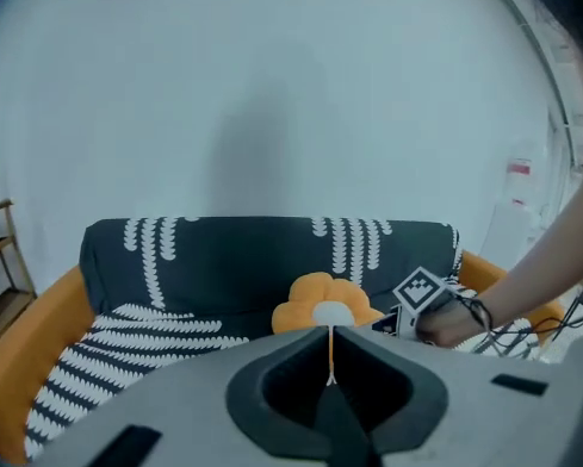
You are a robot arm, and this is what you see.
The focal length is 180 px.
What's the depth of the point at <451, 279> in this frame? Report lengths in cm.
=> 65.2 cm
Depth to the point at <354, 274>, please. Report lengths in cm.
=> 57.9 cm
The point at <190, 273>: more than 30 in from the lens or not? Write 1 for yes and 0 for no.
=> 0
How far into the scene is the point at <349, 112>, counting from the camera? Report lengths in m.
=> 0.507 m
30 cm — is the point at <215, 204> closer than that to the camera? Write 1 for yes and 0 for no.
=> 0
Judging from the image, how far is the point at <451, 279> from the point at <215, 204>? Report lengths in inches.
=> 42.0 in
